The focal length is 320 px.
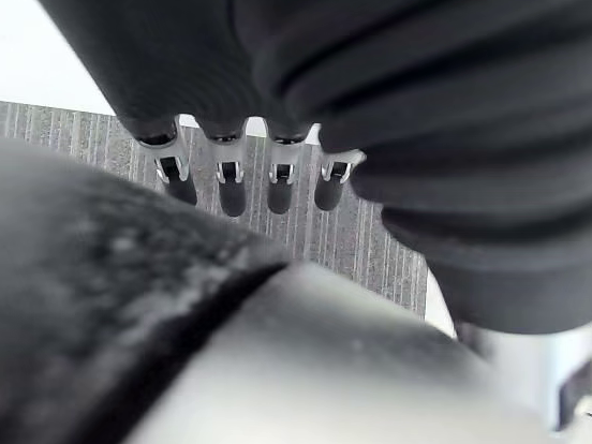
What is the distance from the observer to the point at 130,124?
4.54 inches

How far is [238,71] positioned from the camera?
0.074 metres

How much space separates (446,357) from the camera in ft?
0.225

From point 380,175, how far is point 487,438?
0.183 feet

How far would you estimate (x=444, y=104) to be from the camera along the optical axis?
52 millimetres

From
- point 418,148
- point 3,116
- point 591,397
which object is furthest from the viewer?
point 3,116

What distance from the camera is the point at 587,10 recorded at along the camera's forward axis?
4.2cm

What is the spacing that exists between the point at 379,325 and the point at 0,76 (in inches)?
26.52

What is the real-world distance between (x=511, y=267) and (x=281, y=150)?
0.115 m

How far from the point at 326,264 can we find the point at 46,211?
565 millimetres

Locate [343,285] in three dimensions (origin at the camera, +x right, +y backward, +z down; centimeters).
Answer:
(1.3, -8.6, 1.7)

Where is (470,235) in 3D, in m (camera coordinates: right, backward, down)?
(0.032, -0.061, 0.002)

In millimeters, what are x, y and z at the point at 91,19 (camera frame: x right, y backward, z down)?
(-38, -62, -38)

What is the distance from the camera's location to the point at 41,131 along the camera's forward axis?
553mm

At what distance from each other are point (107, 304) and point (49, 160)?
4.1cm

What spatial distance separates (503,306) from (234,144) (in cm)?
12.3

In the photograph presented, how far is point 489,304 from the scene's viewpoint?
2.80 inches

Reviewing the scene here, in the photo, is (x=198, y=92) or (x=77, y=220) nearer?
(x=77, y=220)

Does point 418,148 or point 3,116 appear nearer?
point 418,148

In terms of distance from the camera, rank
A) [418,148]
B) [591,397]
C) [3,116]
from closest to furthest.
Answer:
[418,148]
[591,397]
[3,116]

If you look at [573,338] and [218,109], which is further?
[218,109]

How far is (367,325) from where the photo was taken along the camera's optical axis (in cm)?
6.7

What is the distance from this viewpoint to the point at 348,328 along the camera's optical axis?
6.5 centimetres
